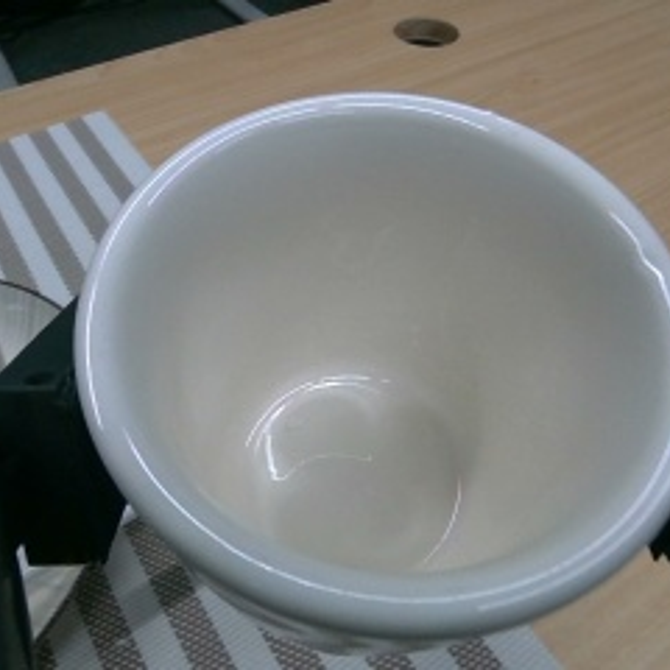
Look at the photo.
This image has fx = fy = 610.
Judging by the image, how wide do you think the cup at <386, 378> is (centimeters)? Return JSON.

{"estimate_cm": 7.6}

